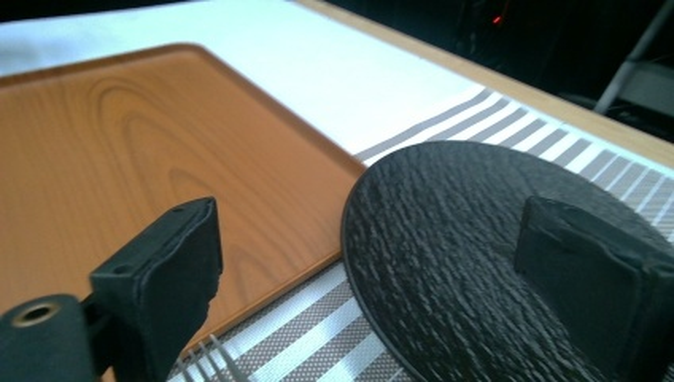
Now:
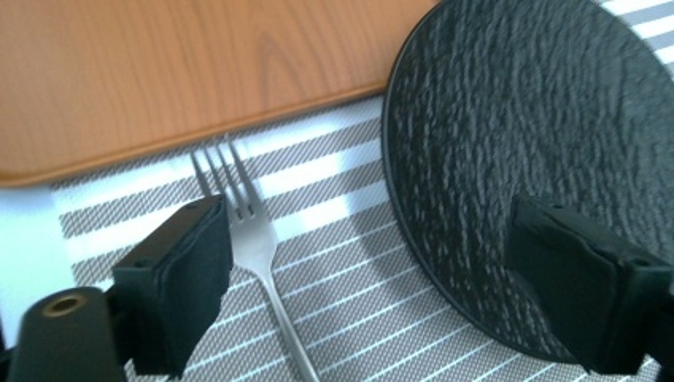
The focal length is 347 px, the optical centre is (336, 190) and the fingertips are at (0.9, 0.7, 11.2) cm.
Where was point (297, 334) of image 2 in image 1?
out of view
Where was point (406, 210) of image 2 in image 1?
[400, 346]
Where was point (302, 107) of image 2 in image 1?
[277, 290]
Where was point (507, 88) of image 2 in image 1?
[443, 215]
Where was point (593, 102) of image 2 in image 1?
[516, 202]
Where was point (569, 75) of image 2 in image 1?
[485, 190]
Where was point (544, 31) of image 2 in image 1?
[447, 169]
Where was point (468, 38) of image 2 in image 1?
[392, 193]
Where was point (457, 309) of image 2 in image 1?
out of view
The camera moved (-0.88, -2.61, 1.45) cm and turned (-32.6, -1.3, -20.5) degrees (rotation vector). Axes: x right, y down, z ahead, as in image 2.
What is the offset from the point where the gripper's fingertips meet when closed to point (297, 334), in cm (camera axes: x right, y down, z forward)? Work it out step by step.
In image 1: out of view, so can't triangulate
Estimated depth ~ 16.1 cm
Right of the camera = (x - centre x) * depth / focal length = (297 - 336) * 16.1 / 347 = -1.8 cm
Down from the camera = (y - centre y) * depth / focal length = (334 - 190) * 16.1 / 347 = 6.7 cm
From the fingertips = (right, down, depth) - fingertips = (-1.8, 6.7, 16.1) - (0.9, 0.7, 11.2) = (-2.7, 6.0, 4.9) cm
Would the fingertips close on that exact spot? no
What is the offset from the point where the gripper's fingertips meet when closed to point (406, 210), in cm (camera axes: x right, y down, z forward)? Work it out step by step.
In image 1: (400, 346)
Lens distortion: small
With the camera's turn undone = (400, 346) rotated by (32.6, 1.3, 20.5) degrees = (382, 155)
Shift in y = 155 - 210 = -55 px
Pixels from centre = 155 - 190 = -35 px
Depth = (focal length * move down - pixels from centre * move ahead) / shift = (347 * (-2.61) - (-35) * 1.45) / (-55) = (-905.67 - (-50.75)) / (-55) = -854.92 / (-55) = 15.5 cm
Right of the camera = (x - centre x) * depth / focal length = (406 - 336) * 15.5 / 347 = 3.1 cm
Down from the camera = (y - centre y) * depth / focal length = (210 - 190) * 15.5 / 347 = 0.9 cm
From the fingertips = (right, down, depth) - fingertips = (3.1, 0.9, 15.5) - (0.9, 0.7, 11.2) = (2.2, 0.2, 4.3) cm
Would the fingertips close on that exact spot? no
